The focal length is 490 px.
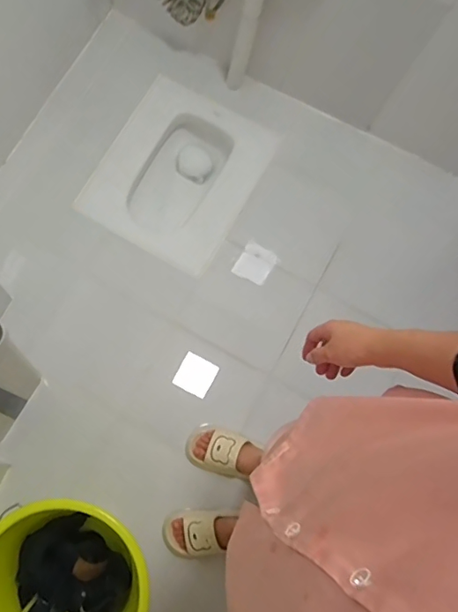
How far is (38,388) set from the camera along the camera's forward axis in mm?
1158

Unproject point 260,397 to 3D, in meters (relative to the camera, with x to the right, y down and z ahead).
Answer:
(0.099, 0.307, 1.656)

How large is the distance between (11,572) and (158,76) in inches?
53.81

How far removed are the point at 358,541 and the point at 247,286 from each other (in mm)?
1117

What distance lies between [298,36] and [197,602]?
4.607 feet

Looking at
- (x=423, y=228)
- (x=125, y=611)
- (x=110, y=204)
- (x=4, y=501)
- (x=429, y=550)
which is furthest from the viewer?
(x=423, y=228)

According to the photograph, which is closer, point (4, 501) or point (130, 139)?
point (4, 501)

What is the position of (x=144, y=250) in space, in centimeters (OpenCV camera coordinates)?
(-23.6, -14.8, 135.4)

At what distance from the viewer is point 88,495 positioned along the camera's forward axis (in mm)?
1136

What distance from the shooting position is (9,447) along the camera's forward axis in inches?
43.52

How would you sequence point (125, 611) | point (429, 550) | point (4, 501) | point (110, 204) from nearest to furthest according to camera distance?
point (429, 550), point (125, 611), point (4, 501), point (110, 204)

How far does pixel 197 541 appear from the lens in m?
1.05

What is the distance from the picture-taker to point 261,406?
1660mm

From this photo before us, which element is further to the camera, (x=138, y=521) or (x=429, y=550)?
(x=138, y=521)

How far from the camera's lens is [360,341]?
551 mm

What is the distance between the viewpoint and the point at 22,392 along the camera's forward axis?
1.15m

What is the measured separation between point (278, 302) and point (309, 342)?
0.76 meters

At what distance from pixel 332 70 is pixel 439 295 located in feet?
2.25

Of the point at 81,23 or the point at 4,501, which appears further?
the point at 81,23

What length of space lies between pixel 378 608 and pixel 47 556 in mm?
926

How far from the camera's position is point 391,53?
53.94 inches

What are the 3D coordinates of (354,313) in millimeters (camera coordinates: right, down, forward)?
(323, 25, 1360)

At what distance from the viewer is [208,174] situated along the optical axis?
5.014 ft
